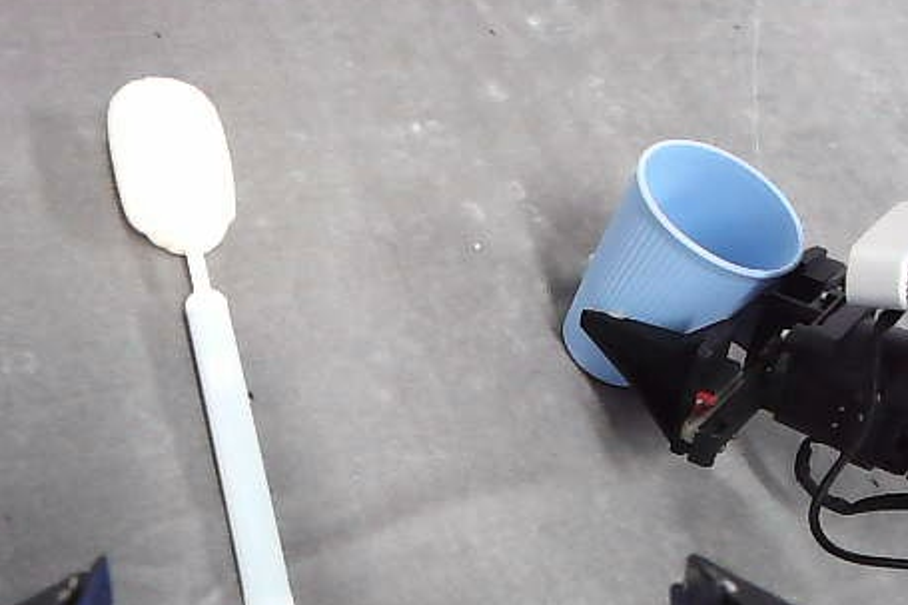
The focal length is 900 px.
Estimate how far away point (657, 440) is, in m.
0.475
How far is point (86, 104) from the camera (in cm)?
48.5
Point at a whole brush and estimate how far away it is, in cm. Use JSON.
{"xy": [232, 428], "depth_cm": 39.0}
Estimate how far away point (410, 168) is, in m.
0.532
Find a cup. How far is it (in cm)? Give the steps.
Location: (681, 256)
Endpoints: (603, 236), (744, 306)
Span in pixels = √((744 - 603)² + (306 - 236)²) = 157 px
True span ≈ 7.2 cm
Distance from the camera = focal length · true span / span in pixels = 900 · 7.2 / 157 = 41.3 cm
